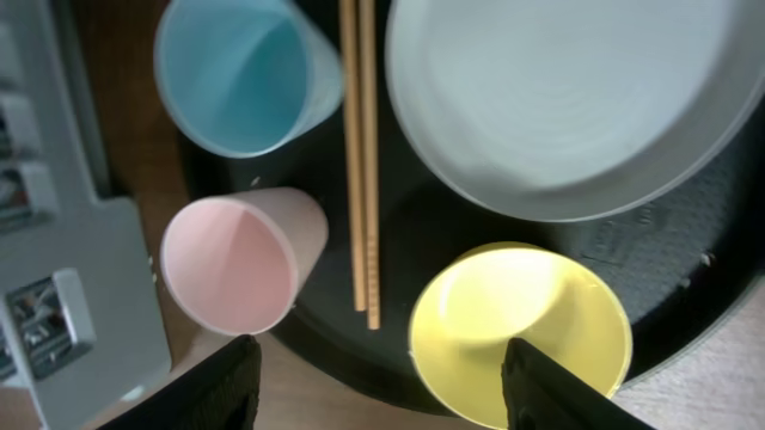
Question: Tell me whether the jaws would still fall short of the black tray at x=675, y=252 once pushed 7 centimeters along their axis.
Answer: Yes

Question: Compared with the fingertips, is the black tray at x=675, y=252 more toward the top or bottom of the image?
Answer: Top

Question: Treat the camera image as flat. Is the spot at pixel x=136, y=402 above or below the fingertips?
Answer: Below

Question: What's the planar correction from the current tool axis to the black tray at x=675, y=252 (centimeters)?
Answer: Right: 18.0 centimeters, down: 4.8 centimeters

